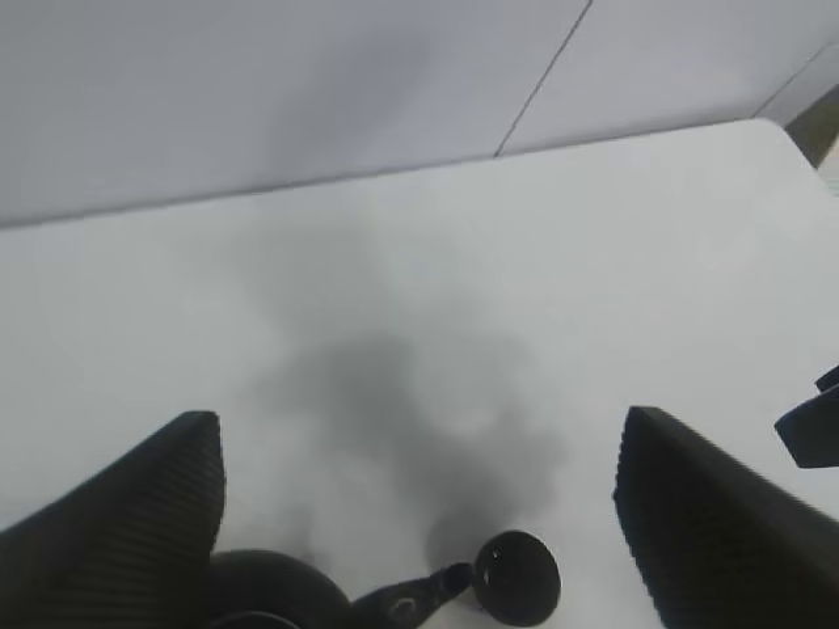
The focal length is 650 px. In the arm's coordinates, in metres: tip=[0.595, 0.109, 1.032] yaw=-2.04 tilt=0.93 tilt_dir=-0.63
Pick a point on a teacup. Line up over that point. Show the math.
Teacup: pixel (518, 577)
Going straight down, the gripper lands at: (306, 597)
Error right in the picture ~ 0.133 m
Error up in the picture ~ 0.020 m
Picture right, in the arm's axes = (cos(yaw), sin(yaw)) = (cos(-2.04), sin(-2.04)) = (-0.452, -0.892)
Picture up, in the arm's axes = (-sin(yaw), cos(yaw)) = (0.892, -0.452)
Move = error right * picture right + error up * picture up = 0.133 * (-0.452, -0.892) + 0.020 * (0.892, -0.452) = (-0.042, -0.128) m
Goal = tip + move = (0.595, 0.109) + (-0.042, -0.128) = (0.553, -0.019) m
Length of the move = sqrt((-0.042)**2 + (-0.128)**2) = 0.135 m
Lined up before moving (within 0.02 m)? 0.135 >= 0.02, so no
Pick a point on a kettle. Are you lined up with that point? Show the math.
Kettle: pixel (262, 590)
Going straight down, the gripper lands at: (306, 597)
Error right in the picture ~ -0.020 m
Error up in the picture ~ 0.002 m
Picture right, in the arm's axes = (cos(yaw), sin(yaw)) = (cos(-2.04), sin(-2.04)) = (-0.452, -0.892)
Picture up, in the arm's axes = (-sin(yaw), cos(yaw)) = (0.892, -0.452)
Move = error right * picture right + error up * picture up = -0.020 * (-0.452, -0.892) + 0.002 * (0.892, -0.452) = (0.011, 0.017) m
Goal = tip + move = (0.595, 0.109) + (0.011, 0.017) = (0.606, 0.126) m
Length of the move = sqrt(0.011**2 + 0.017**2) = 0.02025 m
Lined up (within 0.02 m)? 0.02025 >= 0.02, so no
